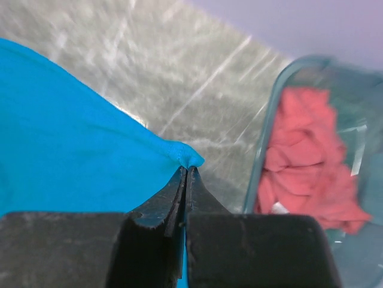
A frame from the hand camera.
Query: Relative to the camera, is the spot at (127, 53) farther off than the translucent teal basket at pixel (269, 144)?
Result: yes
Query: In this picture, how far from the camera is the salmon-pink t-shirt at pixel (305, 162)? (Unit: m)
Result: 0.376 m
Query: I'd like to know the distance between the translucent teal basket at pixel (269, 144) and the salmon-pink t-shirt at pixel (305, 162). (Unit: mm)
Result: 68 mm
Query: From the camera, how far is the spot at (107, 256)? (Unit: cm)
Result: 3.0 cm
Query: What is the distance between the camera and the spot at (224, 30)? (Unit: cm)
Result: 46.1 cm
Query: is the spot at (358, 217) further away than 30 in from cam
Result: no
